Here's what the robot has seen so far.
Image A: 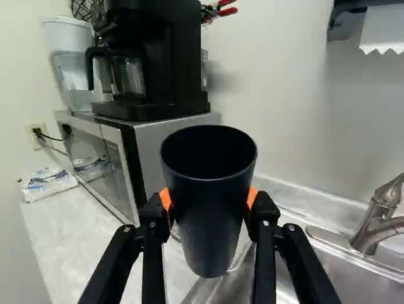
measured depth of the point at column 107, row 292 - 3.3 inches
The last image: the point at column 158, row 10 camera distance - 12.3 inches
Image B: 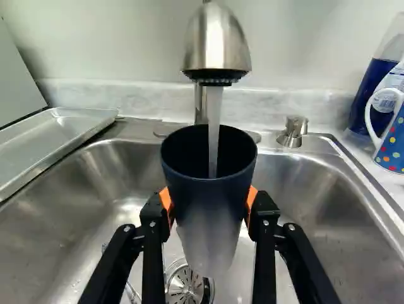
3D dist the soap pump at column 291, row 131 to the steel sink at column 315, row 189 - 5.0 inches
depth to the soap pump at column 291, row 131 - 12.6 inches
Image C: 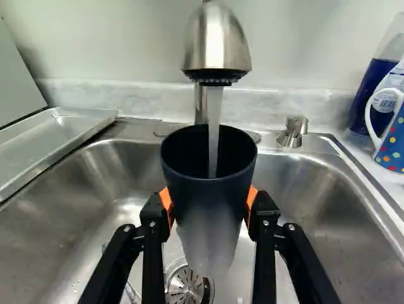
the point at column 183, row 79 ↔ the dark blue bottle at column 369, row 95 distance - 16.0 inches
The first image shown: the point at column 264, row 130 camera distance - 21.8 inches
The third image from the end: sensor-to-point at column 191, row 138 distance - 6.0 inches
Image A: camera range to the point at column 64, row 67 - 18.5 inches
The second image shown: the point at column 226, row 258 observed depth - 5.8 inches
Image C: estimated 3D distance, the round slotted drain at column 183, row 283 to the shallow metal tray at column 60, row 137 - 17.2 inches
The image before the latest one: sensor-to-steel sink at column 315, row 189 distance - 12.0 inches
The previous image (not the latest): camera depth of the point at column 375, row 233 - 7.8 inches
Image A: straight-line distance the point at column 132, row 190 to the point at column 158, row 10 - 15.4 inches
